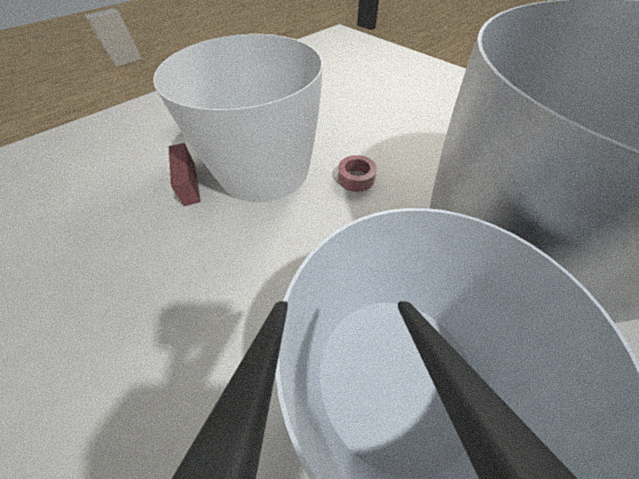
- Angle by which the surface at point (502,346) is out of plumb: 12°
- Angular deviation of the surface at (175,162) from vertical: 90°
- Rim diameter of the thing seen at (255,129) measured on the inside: 158 millimetres
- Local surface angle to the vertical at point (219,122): 3°
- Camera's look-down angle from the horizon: 55°
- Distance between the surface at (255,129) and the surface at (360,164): 163 millimetres
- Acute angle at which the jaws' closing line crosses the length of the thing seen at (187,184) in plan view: 70°
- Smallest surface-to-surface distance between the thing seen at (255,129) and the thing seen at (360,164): 36 millimetres
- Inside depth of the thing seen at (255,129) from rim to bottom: 122 millimetres
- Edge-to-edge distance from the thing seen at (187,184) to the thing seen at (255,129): 20 millimetres
